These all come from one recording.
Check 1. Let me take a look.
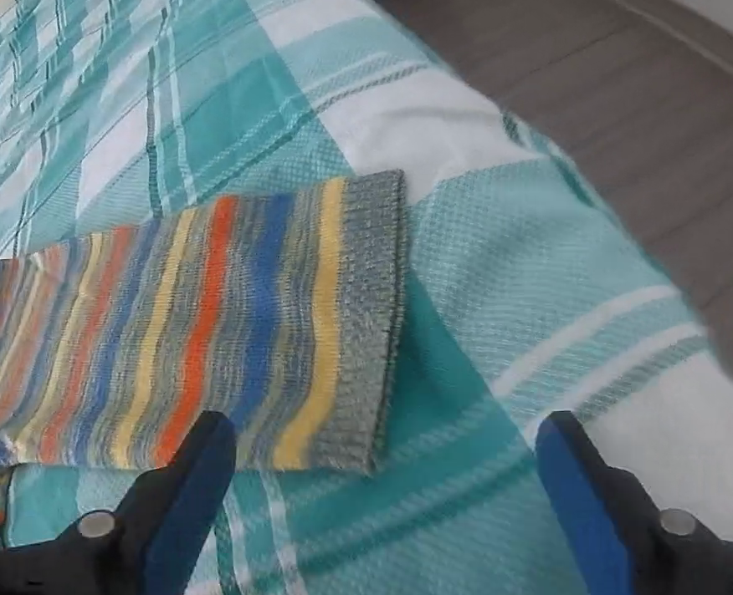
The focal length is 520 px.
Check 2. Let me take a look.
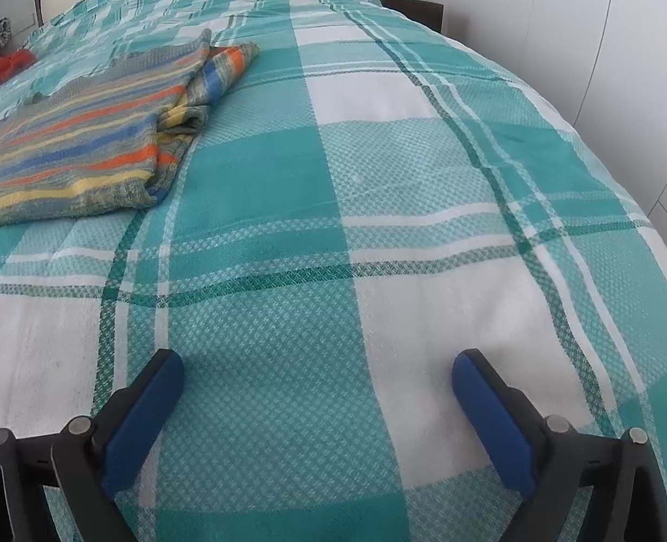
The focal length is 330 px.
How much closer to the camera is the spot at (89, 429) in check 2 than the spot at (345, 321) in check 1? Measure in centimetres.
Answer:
10.5 cm
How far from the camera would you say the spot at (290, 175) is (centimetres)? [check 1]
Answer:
around 20.7 cm
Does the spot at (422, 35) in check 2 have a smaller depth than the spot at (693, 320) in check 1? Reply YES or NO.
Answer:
NO
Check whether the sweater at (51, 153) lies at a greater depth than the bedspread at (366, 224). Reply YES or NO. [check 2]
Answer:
YES
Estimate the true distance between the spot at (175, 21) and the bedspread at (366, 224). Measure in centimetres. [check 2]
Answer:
around 90.2 cm
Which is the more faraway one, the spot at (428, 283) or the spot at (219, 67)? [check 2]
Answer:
the spot at (219, 67)
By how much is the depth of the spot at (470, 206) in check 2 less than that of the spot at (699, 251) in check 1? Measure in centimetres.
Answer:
47.7 cm
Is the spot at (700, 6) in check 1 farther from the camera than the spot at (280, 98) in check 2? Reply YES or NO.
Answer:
YES
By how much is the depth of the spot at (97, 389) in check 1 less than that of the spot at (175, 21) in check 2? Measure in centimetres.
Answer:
41.1 cm
